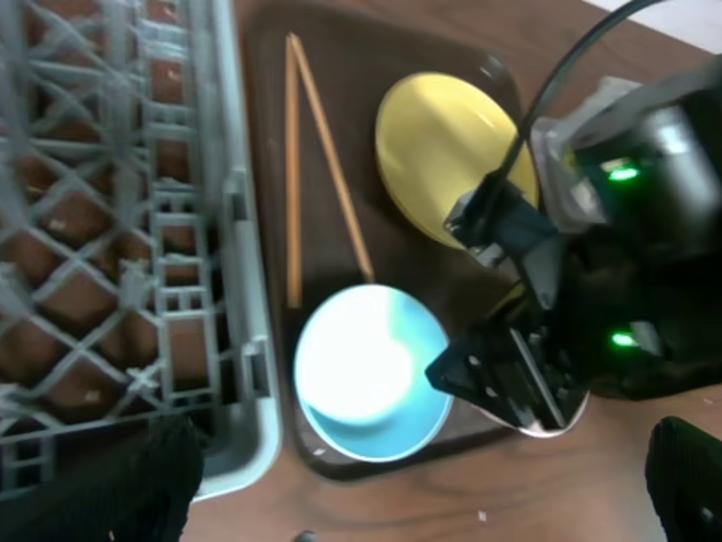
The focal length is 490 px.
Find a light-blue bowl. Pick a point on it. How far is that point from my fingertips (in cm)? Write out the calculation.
Where the fingertips would meet: pixel (412, 444), depth ~ 9.5 cm
Light-blue bowl: pixel (372, 344), depth ~ 37.9 cm
Ahead = object depth - fingertip depth = 37.9 - 9.5 = 28.4 cm
Right of the fingertips ~ -3.4 cm
Down from the fingertips ~ 2.2 cm
Distance = sqrt(ahead**2 + right**2 + down**2) = sqrt(28.4**2 + (-3.4)**2 + 2.2**2) = 28.7 cm
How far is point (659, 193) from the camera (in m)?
0.183
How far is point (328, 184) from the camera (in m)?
0.408
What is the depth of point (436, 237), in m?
0.440
